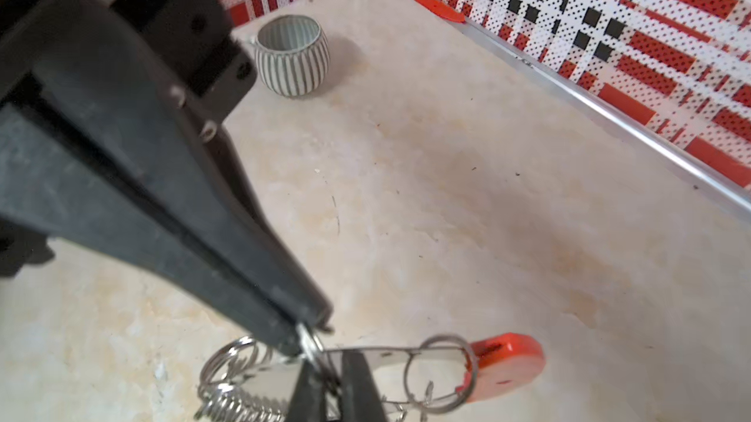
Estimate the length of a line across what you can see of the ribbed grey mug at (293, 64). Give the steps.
Physical span ≈ 11.1 cm
Opposite edges: (283, 15), (300, 95)
Span in the image = √((300 - 283)² + (95 - 15)²) = 82 px
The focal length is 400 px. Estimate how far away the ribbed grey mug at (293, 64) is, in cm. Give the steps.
Distance from the camera = focal length · physical span / span in the image = 400 · 11.1 / 82 = 54.1 cm
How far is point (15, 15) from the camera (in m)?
0.092
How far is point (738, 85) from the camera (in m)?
0.413
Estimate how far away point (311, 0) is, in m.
0.696
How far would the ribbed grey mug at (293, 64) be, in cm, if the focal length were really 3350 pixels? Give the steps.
Distance from the camera = focal length · physical span / span in the image = 3350 · 11.1 / 82 = 453.5 cm
